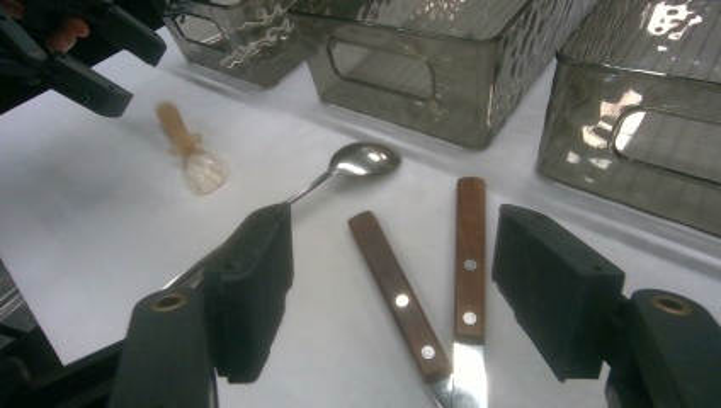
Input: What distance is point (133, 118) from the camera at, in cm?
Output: 35.5
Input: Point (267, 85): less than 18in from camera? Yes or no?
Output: yes
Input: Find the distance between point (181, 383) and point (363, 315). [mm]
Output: 144
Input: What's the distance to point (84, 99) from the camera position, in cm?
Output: 22.2
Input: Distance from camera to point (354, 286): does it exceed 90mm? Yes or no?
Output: yes
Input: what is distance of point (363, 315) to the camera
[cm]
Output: 18.5
